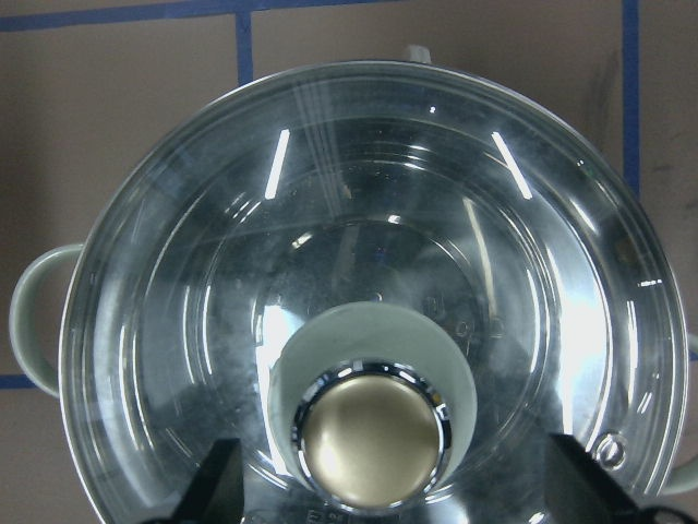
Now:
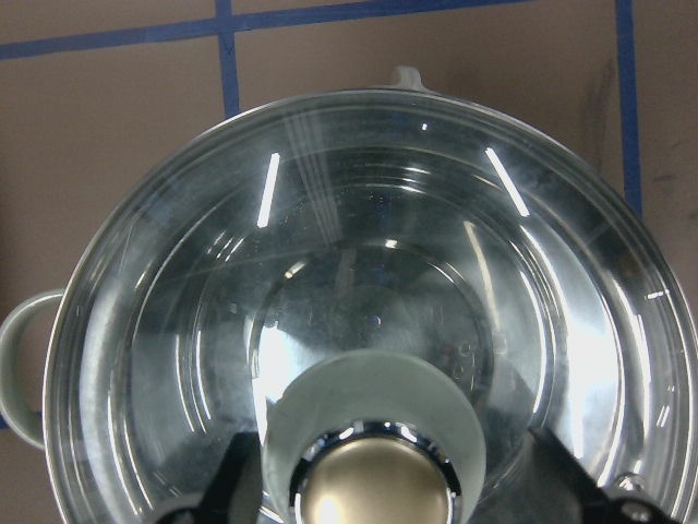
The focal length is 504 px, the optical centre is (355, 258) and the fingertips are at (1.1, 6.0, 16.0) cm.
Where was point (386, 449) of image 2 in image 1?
[384, 387]
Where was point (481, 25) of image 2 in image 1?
[490, 10]
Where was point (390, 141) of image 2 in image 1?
[398, 112]
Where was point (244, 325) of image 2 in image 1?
[250, 294]
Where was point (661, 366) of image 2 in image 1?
[649, 351]
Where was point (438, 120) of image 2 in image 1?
[445, 93]
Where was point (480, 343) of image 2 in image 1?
[477, 319]
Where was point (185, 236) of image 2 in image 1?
[196, 202]
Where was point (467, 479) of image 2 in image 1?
[458, 426]
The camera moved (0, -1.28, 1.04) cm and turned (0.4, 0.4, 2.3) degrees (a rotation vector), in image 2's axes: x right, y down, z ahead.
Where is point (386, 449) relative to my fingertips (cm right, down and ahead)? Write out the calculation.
Same point in image 1: (384, 387)
Lens distortion: small
Corrected for the turn = (384, 387) rotated by (-0.4, -0.4, -2.3) degrees = (386, 390)
Parallax in y = 390 - 449 = -59 px
Pixels from centre = 390 - 258 = 132 px
Depth = (focal length * move down - pixels from centre * move ahead) / parallax = (504 * (-1.28) - 132 * 1.04) / (-59) = (-645.12 - 137.28) / (-59) = -782.4 / (-59) = 13.3 cm
Right of the camera = (x - centre x) * depth / focal length = (386 - 355) * 13.3 / 504 = 0.8 cm
Down from the camera = (y - centre y) * depth / focal length = (449 - 258) * 13.3 / 504 = 5.0 cm
From the fingertips = (right, down, depth) - fingertips = (0.8, 5.0, 13.3) - (1.1, 6.0, 16.0) = (-0.3, -1.0, -2.7) cm
Would the fingertips close on that exact spot? maybe
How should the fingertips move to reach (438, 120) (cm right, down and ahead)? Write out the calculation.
Same point in image 1: (445, 93)
Lens distortion: small
Corrected for the turn = (445, 93) rotated by (-0.4, -0.4, -2.3) degrees = (435, 94)
Parallax in y = 94 - 120 = -26 px
Pixels from centre = 94 - 258 = -164 px
Depth = (focal length * move down - pixels from centre * move ahead) / parallax = (504 * (-1.28) - (-164) * 1.04) / (-26) = (-645.12 - (-170.56)) / (-26) = -474.56 / (-26) = 18.3 cm
Right of the camera = (x - centre x) * depth / focal length = (438 - 355) * 18.3 / 504 = 3.0 cm
Down from the camera = (y - centre y) * depth / focal length = (120 - 258) * 18.3 / 504 = -5.0 cm
From the fingertips = (right, down, depth) - fingertips = (3.0, -5.0, 18.3) - (1.1, 6.0, 16.0) = (1.9, -11.0, 2.3) cm
Would the fingertips close on that exact spot? no
